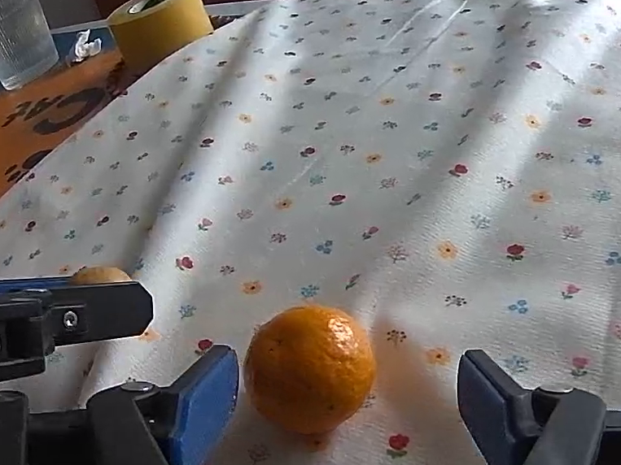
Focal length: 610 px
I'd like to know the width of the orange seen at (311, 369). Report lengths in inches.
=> approx. 1.6 in
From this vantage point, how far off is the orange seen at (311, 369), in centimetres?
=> approx. 16.6 cm
